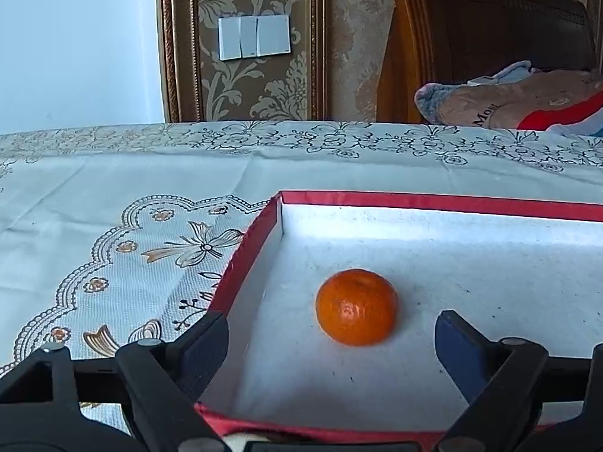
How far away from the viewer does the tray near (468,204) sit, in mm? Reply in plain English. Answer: In this image, the depth of the tray near (468,204) is roughly 314 mm.
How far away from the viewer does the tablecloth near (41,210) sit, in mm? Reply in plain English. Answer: In this image, the depth of the tablecloth near (41,210) is roughly 360 mm.
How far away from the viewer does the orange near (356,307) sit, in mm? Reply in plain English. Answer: In this image, the depth of the orange near (356,307) is roughly 215 mm.
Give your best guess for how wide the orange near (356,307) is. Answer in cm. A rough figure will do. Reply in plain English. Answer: From the image, the width of the orange near (356,307) is estimated at 4 cm.
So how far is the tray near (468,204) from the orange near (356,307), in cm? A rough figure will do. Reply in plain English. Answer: The distance of the tray near (468,204) from the orange near (356,307) is about 14 cm.
